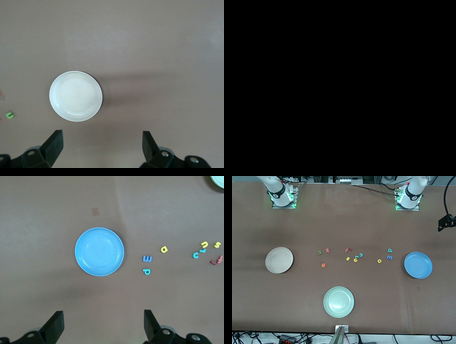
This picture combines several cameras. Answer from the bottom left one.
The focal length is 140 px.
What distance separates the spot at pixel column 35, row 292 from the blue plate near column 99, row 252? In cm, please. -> approx. 34 cm
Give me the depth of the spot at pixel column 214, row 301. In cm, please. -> approx. 61 cm
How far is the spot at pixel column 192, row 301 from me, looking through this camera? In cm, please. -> approx. 61 cm
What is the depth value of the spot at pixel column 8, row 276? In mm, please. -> approx. 585 mm
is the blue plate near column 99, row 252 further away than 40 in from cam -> no
